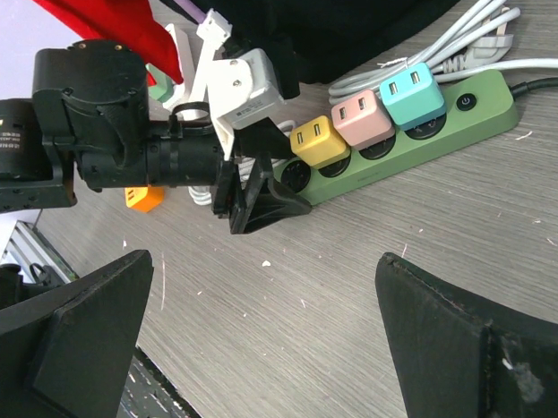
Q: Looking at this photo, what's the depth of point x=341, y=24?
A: 0.343 metres.
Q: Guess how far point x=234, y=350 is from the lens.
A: 0.430 metres.
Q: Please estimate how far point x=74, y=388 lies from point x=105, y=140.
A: 0.216 metres.
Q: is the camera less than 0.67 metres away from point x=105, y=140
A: Yes.
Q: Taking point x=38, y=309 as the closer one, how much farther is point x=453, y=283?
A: 0.236 metres.
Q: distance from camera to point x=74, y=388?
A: 0.090 metres.
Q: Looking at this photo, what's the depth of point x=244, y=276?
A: 0.448 metres.
